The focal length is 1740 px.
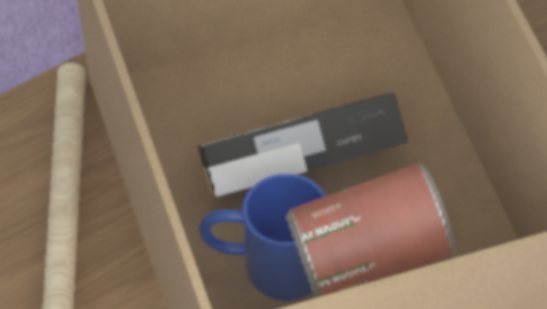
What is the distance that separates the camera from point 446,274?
46.49 inches

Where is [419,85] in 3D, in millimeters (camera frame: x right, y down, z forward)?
(128, -61, 1534)

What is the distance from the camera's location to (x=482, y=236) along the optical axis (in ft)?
4.741

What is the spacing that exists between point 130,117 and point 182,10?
244 millimetres

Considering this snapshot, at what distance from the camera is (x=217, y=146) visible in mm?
1436

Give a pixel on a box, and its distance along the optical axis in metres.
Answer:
(302, 143), 1.448 metres

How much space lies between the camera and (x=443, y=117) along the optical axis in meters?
1.514

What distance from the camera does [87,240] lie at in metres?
1.450

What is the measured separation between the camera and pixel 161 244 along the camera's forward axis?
1310 millimetres

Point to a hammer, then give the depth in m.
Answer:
(60, 272), 1.403 m

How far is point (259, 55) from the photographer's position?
155.6cm

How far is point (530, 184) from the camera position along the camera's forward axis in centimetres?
137.3

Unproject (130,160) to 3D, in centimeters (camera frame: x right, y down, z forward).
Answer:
(-11.3, 0.5, 136.9)

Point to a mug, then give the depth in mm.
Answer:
[268, 216], 1421 mm
